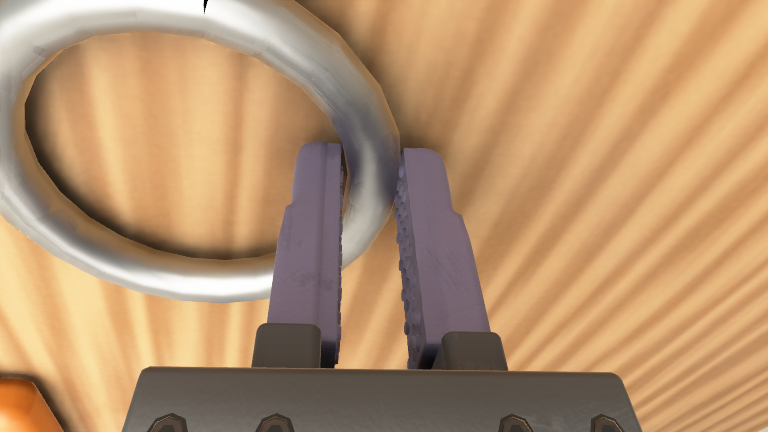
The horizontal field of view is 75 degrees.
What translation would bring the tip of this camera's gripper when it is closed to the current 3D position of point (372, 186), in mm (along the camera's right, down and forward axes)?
(1, 5, -7)

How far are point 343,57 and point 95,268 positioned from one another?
0.309 ft

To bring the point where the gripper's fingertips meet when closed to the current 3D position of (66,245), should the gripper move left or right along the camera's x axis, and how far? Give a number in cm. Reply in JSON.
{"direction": "left", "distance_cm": 8.1}

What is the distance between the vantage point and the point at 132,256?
0.143 metres

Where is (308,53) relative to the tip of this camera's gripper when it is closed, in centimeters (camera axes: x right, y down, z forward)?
(-1.1, -2.0, -3.3)

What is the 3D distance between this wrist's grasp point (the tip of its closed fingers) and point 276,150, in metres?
0.025

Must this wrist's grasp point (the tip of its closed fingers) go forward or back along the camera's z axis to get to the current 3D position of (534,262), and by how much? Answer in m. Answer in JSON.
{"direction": "forward", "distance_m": 0.040}

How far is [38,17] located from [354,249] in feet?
0.283

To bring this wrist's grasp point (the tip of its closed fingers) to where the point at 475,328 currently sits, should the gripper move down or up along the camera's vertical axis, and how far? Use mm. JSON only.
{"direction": "down", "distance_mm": 32}

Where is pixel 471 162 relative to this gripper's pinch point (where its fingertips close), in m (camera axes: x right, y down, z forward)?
(0.028, -0.003, 0.007)

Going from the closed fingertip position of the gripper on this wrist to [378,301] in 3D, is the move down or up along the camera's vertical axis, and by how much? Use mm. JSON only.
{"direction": "down", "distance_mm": 43}

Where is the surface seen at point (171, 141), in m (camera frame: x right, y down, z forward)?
(-0.054, -0.019, 0.126)

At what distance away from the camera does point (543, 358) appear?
22.0 centimetres

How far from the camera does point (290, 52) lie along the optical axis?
0.316 feet

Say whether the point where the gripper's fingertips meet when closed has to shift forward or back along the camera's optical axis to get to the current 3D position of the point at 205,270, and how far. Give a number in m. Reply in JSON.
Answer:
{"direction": "forward", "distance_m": 0.021}

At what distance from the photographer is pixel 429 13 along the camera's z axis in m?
0.106

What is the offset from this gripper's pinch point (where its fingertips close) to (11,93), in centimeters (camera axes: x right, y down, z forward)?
(-7.2, -1.3, -2.8)

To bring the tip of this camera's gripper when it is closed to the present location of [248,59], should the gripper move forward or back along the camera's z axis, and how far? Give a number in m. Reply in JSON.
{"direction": "back", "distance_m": 0.018}

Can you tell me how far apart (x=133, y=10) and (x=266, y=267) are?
0.081 metres

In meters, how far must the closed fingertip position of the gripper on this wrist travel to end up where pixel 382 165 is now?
0.012
